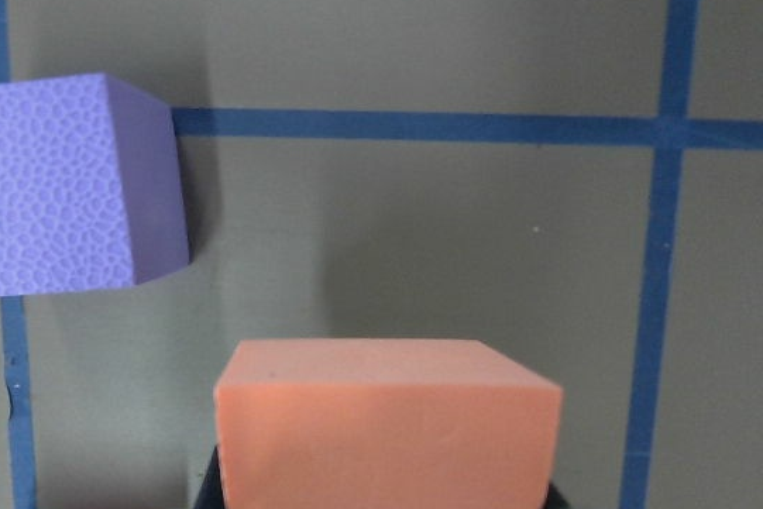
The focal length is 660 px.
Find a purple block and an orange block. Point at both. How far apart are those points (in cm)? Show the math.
Purple block: at (50, 176), depth ≈ 17.4 cm
Orange block: at (388, 464), depth ≈ 11.7 cm
Offset in the image plane ≈ 10.5 cm
Depth offset = 17.4 − 11.7 = 5.7 cm
Straight-line distance = √(offset in the image plane² + depth offset²) = √(10.5² + 5.7²) = 11.9 cm
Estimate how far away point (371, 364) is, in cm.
13.5
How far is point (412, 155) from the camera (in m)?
0.235
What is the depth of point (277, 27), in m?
0.230
